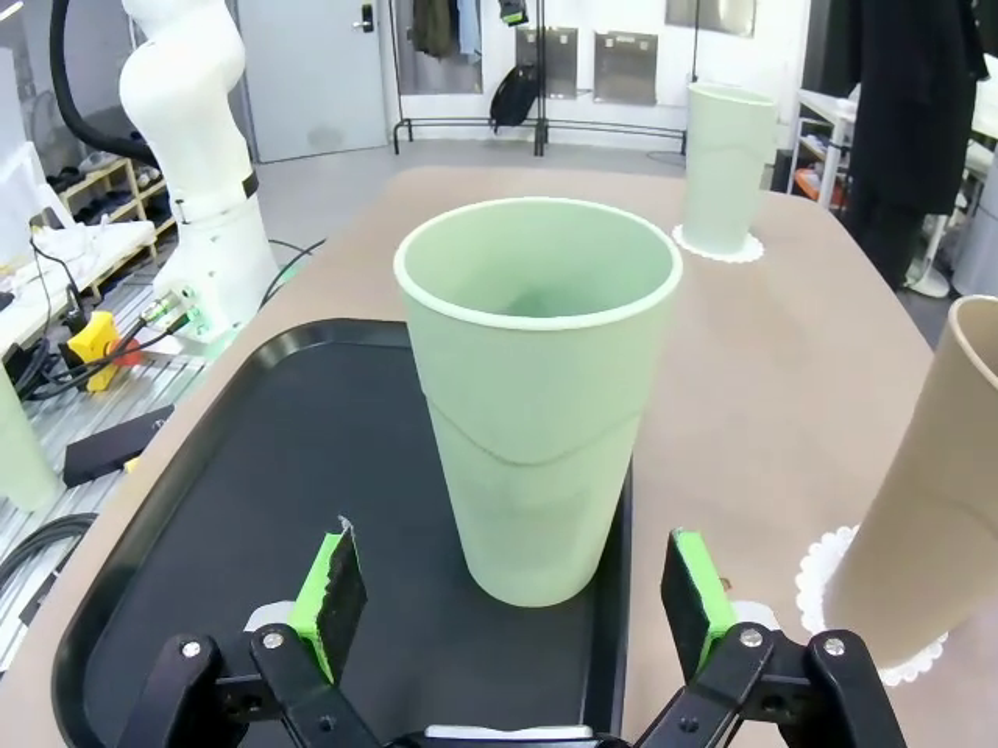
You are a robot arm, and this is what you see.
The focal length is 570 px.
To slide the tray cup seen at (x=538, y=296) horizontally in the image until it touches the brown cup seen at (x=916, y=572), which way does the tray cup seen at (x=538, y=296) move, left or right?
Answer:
Right
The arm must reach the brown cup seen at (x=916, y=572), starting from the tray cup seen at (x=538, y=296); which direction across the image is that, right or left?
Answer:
Right
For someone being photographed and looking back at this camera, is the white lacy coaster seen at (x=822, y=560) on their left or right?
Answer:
Left
